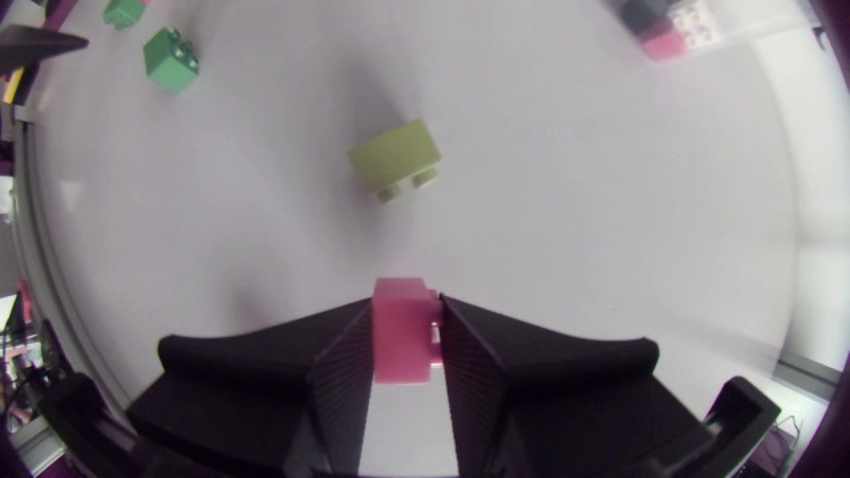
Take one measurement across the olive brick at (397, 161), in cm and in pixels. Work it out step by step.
True span: about 3.1 cm
Opposite edges: (358, 180), (434, 144)
Span in the image = sqrt((434 - 358)^2 + (180 - 144)^2) = 84 px
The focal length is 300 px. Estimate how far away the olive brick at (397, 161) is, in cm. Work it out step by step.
Distance = focal length * true span / span in the image = 300 * 3.1 / 84 = 11.1 cm
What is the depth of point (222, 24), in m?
0.132
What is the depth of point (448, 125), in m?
0.141
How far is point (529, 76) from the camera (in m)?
0.143
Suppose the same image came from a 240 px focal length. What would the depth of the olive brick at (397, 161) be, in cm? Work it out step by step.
Distance = focal length * true span / span in the image = 240 * 3.1 / 84 = 8.9 cm
